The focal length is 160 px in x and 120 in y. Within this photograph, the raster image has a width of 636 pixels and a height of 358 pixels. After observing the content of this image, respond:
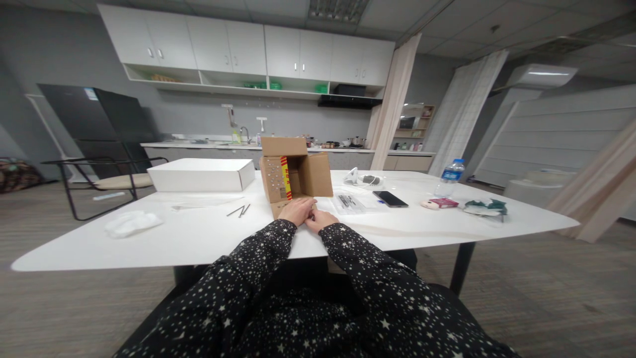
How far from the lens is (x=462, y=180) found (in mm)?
3974

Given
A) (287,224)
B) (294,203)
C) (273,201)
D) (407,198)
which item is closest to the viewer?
(287,224)

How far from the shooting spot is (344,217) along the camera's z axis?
0.509 metres

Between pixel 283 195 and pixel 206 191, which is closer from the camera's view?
pixel 283 195

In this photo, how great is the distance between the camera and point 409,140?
3.256 metres

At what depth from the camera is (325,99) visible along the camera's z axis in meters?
2.153

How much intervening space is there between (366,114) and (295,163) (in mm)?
2622

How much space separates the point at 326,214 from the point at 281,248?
0.159 meters

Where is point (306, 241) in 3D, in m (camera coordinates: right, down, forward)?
(-0.029, 0.202, 0.392)

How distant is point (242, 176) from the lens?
701mm

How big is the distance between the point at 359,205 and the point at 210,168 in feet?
2.154

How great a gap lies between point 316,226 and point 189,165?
0.684 metres

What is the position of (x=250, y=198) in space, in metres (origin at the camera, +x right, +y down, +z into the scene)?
(-0.277, 0.095, 0.641)

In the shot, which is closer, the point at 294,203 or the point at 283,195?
the point at 294,203

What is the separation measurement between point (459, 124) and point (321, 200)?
3.036 metres

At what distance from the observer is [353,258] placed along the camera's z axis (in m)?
0.306

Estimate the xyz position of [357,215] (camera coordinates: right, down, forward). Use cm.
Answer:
(13.3, 15.2, 52.2)

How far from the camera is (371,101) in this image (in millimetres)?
2294

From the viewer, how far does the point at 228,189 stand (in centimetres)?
69.0

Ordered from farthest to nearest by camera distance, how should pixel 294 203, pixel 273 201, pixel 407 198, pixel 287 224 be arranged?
pixel 407 198 > pixel 273 201 > pixel 294 203 > pixel 287 224

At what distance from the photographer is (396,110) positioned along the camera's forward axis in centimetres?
205.6

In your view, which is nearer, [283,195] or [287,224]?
[287,224]

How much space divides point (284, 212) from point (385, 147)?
7.583 ft
